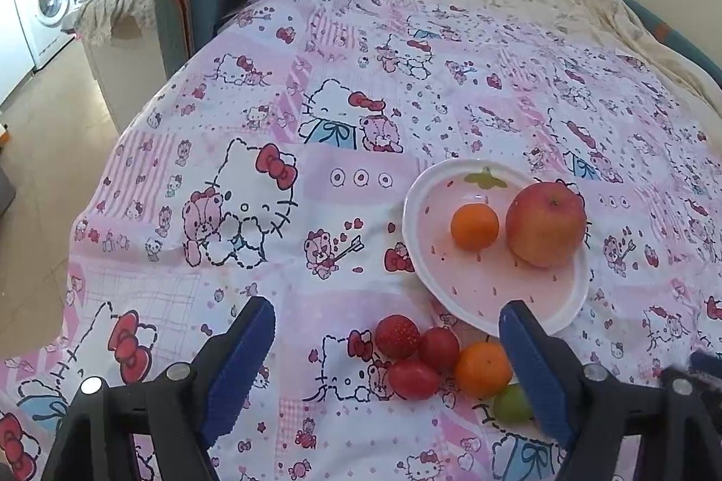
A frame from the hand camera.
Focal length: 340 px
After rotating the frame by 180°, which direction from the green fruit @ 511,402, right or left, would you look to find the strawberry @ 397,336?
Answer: Right.
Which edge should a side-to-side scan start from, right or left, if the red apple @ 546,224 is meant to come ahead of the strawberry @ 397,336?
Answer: Right.
